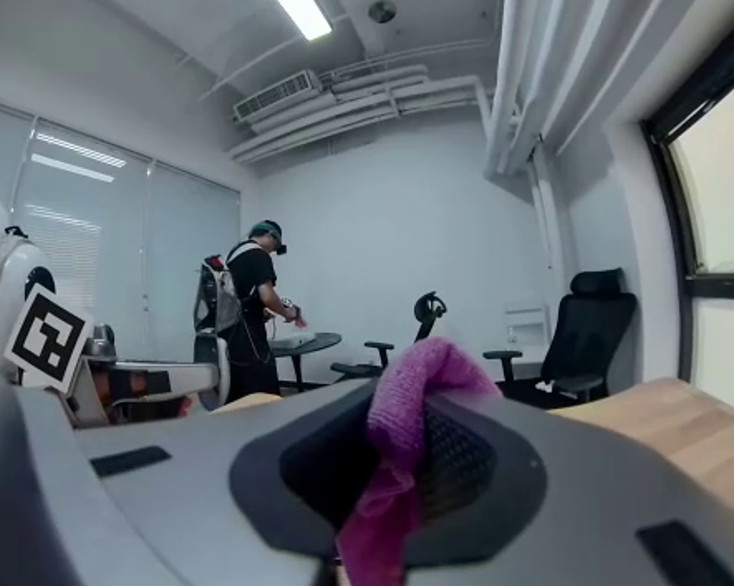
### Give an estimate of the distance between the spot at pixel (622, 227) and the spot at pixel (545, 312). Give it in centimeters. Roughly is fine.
105 cm

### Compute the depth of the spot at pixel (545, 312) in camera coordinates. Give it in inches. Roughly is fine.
70 in

